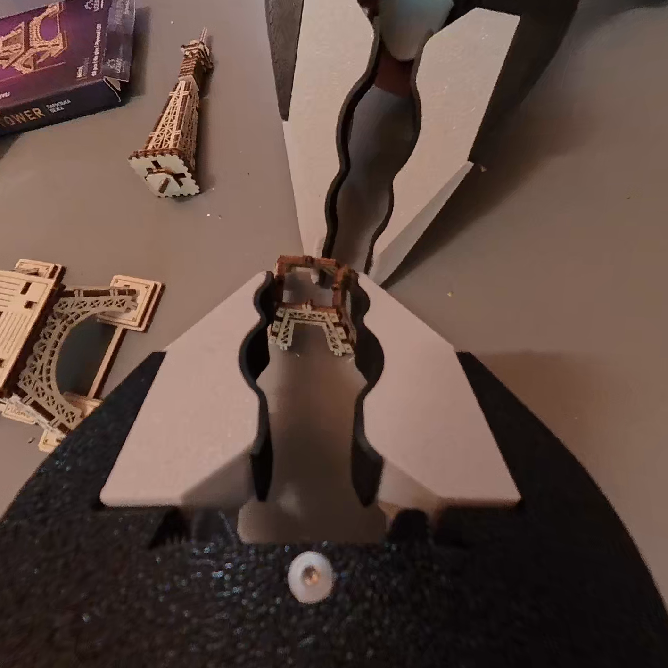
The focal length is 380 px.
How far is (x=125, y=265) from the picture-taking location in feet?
0.608

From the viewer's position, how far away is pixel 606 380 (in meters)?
0.147

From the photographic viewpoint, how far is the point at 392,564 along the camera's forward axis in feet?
0.175

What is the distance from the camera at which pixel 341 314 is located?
0.435 ft

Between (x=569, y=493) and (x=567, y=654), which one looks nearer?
(x=567, y=654)

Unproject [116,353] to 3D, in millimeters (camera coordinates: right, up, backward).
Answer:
(-101, -8, -170)

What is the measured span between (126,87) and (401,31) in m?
0.186

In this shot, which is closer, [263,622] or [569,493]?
[263,622]

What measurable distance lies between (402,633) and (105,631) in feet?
0.116

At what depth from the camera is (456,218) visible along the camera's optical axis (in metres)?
0.174

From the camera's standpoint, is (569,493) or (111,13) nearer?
(569,493)

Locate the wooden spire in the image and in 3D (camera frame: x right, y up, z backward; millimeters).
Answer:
(175, 124), at (-82, 108, -184)

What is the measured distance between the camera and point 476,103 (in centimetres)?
12.1

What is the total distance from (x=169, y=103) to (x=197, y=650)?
0.230 m

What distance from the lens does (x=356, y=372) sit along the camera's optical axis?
6.19 inches

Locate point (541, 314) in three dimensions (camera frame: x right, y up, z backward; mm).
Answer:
(82, 9, -157)

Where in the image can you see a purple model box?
(18,60)

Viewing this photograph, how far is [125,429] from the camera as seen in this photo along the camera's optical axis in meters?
0.074
